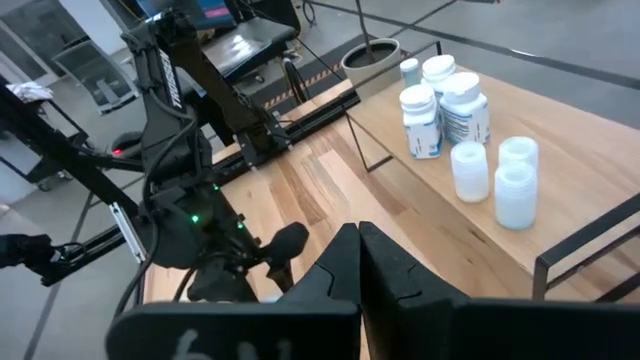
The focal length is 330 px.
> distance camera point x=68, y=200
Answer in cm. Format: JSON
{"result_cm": 345.2}
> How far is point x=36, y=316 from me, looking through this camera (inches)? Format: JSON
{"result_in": 90.3}
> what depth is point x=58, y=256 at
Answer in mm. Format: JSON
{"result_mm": 823}
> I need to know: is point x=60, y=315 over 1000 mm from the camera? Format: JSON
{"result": true}
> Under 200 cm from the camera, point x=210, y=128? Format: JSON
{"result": true}
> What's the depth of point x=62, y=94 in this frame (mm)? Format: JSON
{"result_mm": 4473}
